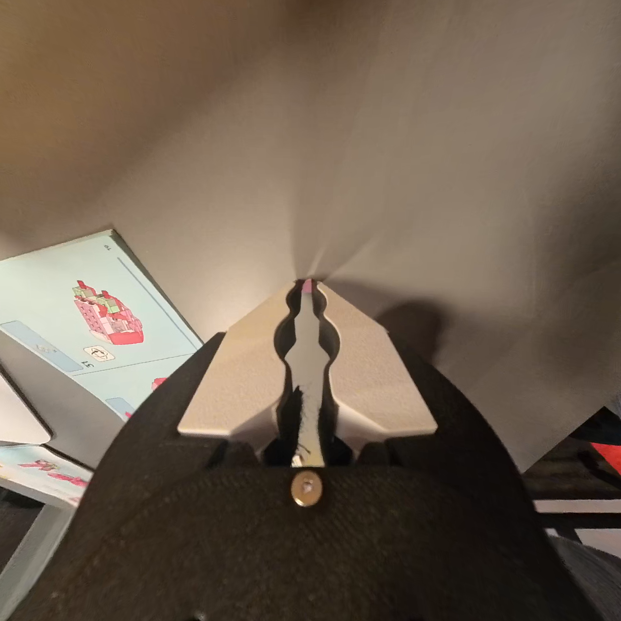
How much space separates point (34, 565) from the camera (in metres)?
2.27

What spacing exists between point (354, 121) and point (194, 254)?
10.0 centimetres

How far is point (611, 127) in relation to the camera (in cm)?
10.5

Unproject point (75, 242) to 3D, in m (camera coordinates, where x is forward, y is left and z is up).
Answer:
(0.137, 0.123, 0.036)

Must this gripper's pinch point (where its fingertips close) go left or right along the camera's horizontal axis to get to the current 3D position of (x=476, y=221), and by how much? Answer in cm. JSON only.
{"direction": "right", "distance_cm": 8.3}

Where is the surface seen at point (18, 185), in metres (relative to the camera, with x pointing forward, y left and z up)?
(0.120, 0.134, 0.057)

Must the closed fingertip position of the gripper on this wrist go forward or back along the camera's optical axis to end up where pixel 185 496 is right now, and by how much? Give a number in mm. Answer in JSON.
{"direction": "back", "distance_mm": 103}

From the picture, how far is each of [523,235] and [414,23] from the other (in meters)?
0.11

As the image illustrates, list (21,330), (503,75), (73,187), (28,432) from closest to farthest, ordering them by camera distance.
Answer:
1. (503,75)
2. (73,187)
3. (21,330)
4. (28,432)

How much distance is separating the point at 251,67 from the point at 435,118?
7.3 cm

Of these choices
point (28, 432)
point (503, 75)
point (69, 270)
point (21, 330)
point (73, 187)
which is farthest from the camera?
point (28, 432)

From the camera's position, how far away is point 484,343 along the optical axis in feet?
0.61

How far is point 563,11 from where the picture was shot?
0.278ft

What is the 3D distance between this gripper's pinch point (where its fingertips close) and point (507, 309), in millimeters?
128

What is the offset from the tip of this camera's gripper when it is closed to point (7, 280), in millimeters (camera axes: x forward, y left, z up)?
(1, 178, 2)

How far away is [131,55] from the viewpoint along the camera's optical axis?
92mm

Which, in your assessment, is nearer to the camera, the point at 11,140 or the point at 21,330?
the point at 11,140

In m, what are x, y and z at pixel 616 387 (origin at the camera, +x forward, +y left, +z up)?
(0.222, -0.260, -0.066)

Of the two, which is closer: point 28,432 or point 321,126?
point 321,126

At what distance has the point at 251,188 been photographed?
0.395 feet

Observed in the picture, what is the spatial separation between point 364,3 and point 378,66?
16 millimetres

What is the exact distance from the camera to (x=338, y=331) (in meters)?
0.10

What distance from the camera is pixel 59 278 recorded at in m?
0.15

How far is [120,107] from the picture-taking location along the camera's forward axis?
0.10 metres

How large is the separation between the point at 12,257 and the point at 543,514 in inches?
91.84

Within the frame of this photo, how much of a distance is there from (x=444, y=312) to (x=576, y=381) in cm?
15.4

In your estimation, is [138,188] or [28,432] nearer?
[138,188]
